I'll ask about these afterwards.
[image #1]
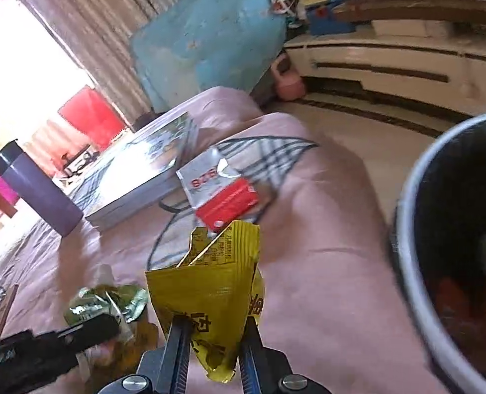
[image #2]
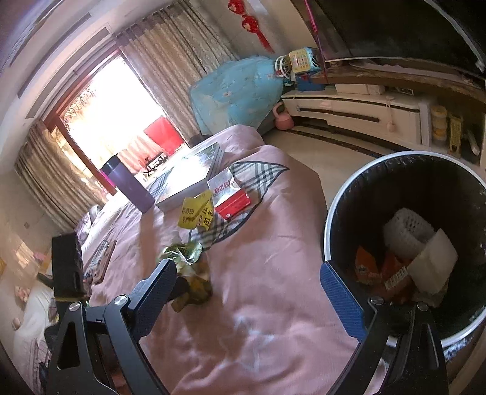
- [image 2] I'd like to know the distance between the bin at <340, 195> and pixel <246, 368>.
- About 18.7 cm apart.
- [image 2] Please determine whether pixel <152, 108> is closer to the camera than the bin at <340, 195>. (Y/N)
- N
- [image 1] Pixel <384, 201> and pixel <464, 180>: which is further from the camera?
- Pixel <384, 201>.
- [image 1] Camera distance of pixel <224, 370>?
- I'd say 9.9 cm.
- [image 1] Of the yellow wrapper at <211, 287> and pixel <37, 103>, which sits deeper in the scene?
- The farther one is pixel <37, 103>.
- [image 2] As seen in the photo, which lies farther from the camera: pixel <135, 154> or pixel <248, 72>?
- Farther: pixel <135, 154>
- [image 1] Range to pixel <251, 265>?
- It's roughly 11.0 cm from the lens.
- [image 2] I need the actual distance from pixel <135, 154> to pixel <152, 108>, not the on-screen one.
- Around 101.7 cm, point to point.
